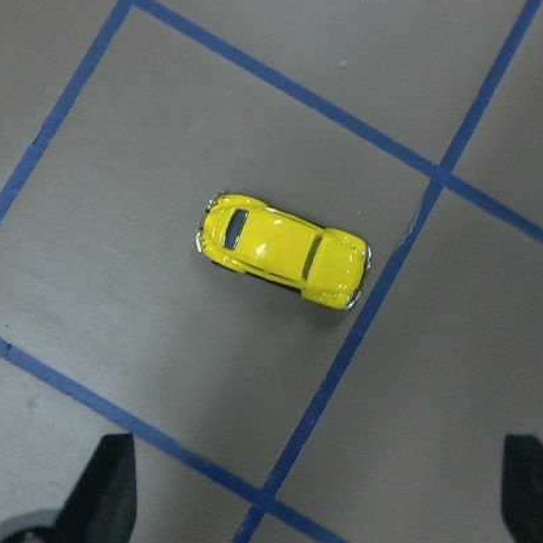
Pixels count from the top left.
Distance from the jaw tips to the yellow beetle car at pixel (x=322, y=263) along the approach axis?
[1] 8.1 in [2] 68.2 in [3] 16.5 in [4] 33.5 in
1
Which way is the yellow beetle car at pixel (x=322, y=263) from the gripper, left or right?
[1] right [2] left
1
